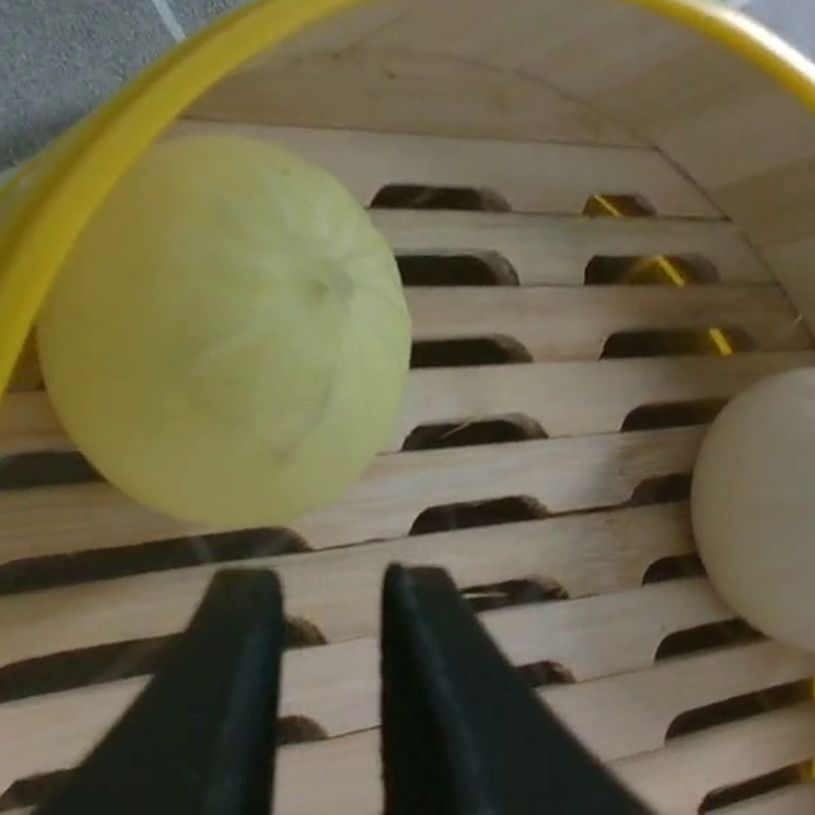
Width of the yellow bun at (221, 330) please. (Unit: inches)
I'd put it at 1.9 inches.

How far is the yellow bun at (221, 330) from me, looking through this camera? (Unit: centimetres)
Maybe 15.1 centimetres.

